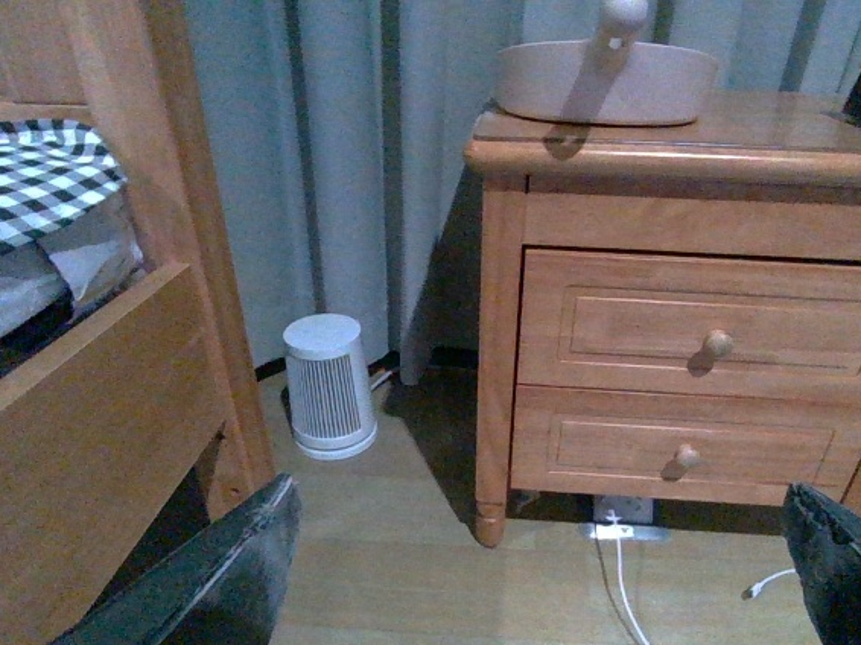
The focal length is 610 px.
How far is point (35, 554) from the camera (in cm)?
33.4
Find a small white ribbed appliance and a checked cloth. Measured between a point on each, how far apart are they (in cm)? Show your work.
Small white ribbed appliance: at (330, 385), depth ≈ 87.6 cm
Checked cloth: at (46, 169), depth ≈ 40.0 cm
Difference across the image ≈ 16.8 cm
Depth difference = 87.6 − 40.0 = 47.6 cm
Distance = √(difference across the image² + depth difference²) = √(16.8² + 47.6²) = 50.5 cm
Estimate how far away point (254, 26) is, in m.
0.786
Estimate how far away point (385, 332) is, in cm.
100.8
